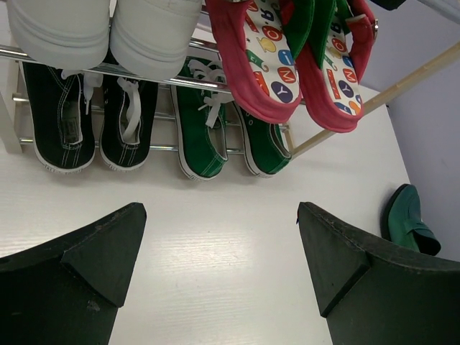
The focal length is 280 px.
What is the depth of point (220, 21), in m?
0.308
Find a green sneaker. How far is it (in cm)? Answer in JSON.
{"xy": [267, 156], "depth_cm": 45.7}
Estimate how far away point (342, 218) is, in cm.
60.0
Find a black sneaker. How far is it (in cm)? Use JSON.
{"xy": [130, 98], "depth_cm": 35.2}
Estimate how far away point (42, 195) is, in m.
0.359
